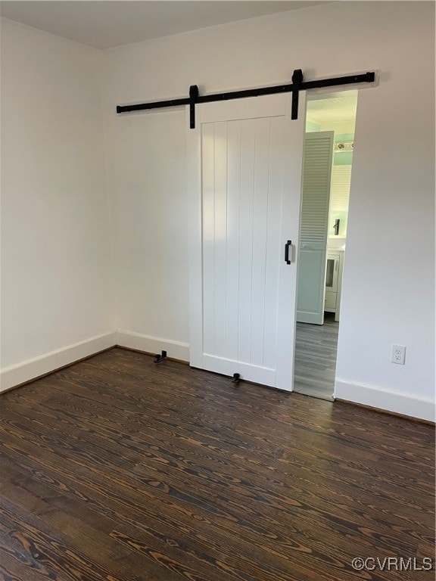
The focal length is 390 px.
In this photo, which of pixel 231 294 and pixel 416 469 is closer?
pixel 416 469

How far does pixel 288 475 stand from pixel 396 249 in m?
1.51

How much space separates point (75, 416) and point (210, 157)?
208cm

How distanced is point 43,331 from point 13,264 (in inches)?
24.2

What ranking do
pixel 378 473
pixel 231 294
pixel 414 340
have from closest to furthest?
pixel 378 473
pixel 414 340
pixel 231 294

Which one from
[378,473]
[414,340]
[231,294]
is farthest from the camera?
[231,294]

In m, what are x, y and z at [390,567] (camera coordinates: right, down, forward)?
(0.69, 1.11, 1.56)

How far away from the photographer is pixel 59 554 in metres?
1.61

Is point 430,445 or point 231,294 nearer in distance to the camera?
point 430,445

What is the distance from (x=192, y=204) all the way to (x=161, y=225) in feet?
1.37

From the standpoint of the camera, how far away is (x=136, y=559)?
1583 mm

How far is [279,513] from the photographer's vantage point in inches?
71.5

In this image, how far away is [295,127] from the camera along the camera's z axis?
8.41 ft

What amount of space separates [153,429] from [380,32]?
9.06 feet

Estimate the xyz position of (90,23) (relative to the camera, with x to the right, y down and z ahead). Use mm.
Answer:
(-886, -1853, 2699)

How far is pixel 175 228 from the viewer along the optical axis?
10.8 ft

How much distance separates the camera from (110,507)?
1.84 metres

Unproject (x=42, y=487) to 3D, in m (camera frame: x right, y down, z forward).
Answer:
(-0.89, 1.00, 1.97)

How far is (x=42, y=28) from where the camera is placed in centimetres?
278

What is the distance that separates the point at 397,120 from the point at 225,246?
1.39 m

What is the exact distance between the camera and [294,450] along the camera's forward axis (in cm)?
227

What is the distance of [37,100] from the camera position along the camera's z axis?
2.89 m

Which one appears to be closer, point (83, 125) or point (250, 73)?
point (250, 73)
